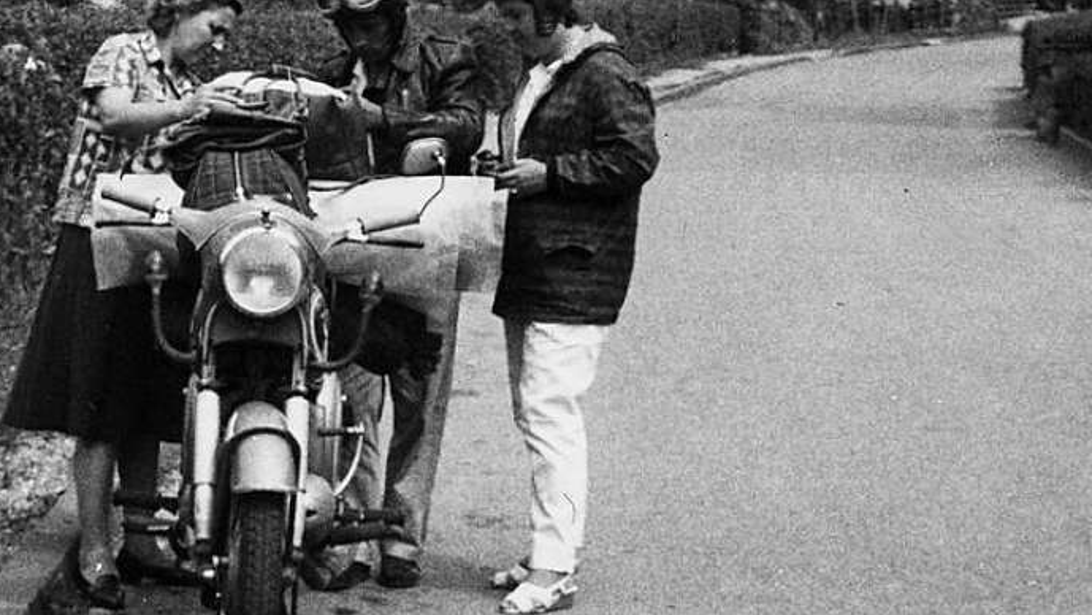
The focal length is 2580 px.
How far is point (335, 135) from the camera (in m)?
6.992
